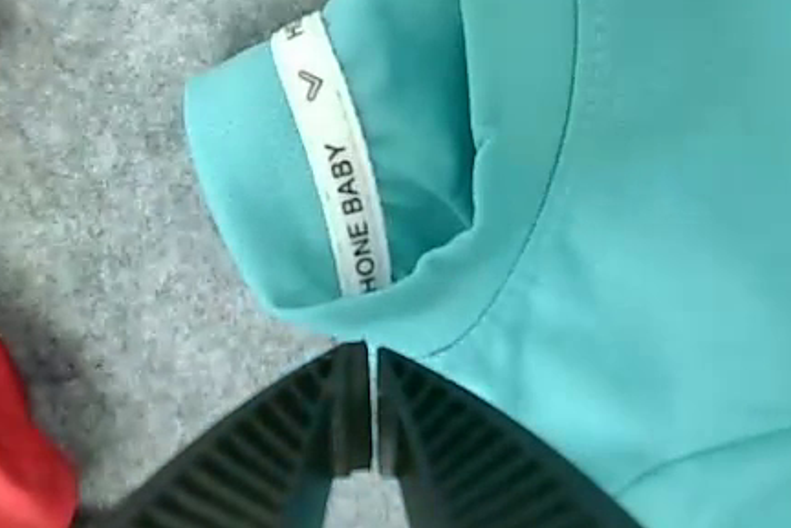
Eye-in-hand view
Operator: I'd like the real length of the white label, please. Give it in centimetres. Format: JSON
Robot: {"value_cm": 5.1}
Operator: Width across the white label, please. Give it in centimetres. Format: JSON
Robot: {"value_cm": 1.1}
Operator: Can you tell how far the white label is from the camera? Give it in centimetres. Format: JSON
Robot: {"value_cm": 15.0}
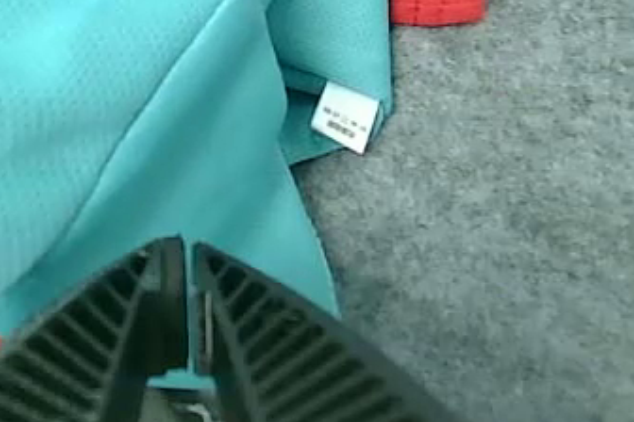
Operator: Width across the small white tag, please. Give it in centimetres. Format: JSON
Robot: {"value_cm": 1.4}
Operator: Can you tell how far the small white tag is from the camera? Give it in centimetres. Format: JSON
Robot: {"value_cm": 19.3}
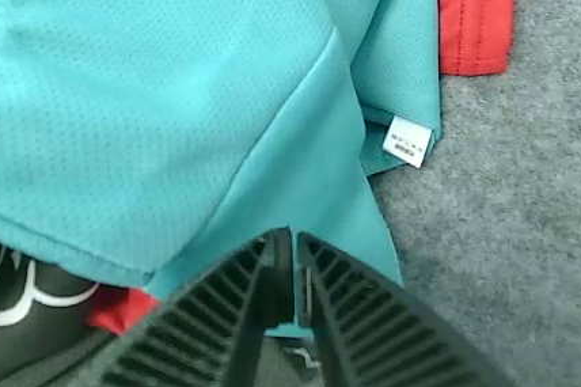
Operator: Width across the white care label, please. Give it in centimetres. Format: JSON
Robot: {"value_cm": 1.3}
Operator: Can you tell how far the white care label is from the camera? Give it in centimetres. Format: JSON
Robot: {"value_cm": 19.3}
